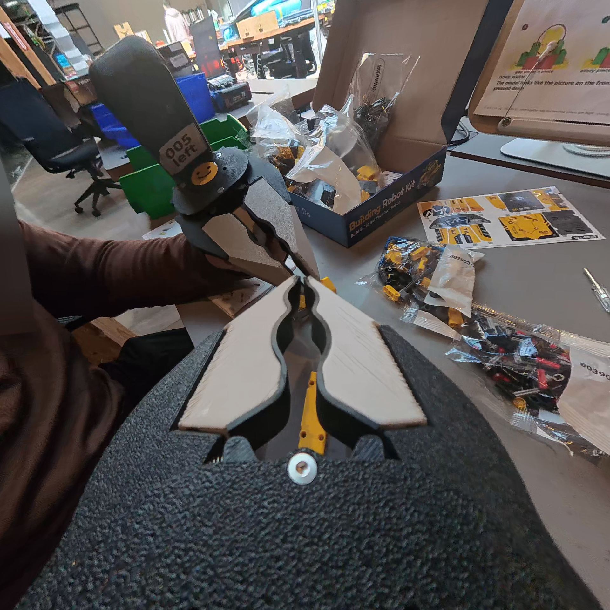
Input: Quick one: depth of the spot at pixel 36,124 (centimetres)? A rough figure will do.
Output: 228
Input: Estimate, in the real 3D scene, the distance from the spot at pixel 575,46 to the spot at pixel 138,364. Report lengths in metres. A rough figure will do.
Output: 0.79
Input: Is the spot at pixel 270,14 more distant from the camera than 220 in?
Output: no
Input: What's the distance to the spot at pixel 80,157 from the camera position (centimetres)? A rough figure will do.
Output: 239
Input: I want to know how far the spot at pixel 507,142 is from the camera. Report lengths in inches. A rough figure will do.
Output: 20
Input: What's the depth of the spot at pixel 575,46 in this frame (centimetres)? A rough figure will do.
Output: 33
